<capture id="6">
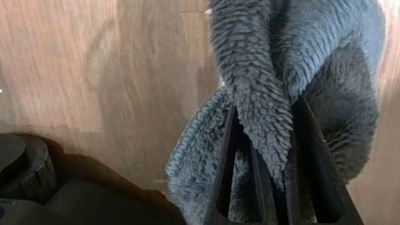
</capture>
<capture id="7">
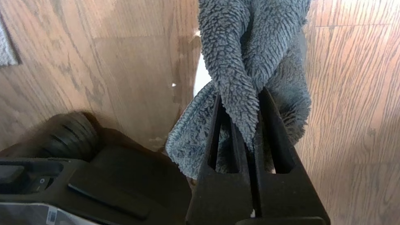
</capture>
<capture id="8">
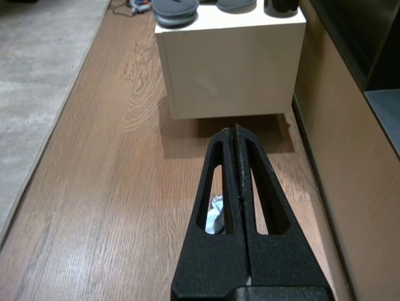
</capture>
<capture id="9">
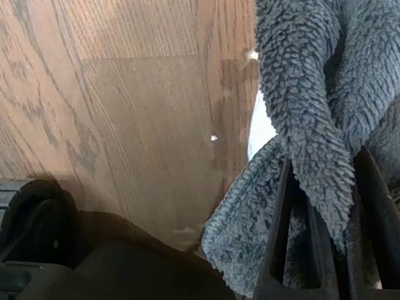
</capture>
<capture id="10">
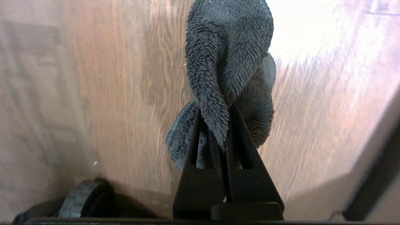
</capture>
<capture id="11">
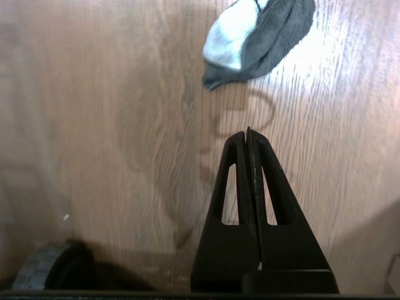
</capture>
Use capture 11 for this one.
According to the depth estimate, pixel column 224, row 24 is 13.6 inches from the camera.
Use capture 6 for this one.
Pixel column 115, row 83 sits 19.9 inches from the camera.
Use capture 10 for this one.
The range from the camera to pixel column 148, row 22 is 14.1 inches.
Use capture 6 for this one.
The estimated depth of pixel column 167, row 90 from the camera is 19.8 inches.
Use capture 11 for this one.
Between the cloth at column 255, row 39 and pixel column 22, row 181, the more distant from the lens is pixel column 22, row 181.
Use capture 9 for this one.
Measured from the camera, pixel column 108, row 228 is 23.7 inches away.
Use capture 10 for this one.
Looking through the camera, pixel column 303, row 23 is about 12.8 inches away.
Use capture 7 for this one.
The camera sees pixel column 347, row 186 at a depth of 24.1 inches.
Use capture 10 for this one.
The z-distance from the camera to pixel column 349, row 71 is 13.6 inches.
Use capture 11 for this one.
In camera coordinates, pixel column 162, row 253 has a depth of 20.8 inches.
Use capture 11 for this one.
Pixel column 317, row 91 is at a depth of 15.0 inches.
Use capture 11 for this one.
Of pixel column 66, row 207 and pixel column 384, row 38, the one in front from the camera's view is pixel column 384, row 38.
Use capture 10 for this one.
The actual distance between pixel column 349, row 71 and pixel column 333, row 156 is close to 7.2 inches.
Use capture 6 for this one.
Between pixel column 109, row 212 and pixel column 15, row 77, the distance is 8.3 inches.
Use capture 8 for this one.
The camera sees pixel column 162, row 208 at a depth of 35.2 inches.
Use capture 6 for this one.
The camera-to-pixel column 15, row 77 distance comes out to 20.4 inches.
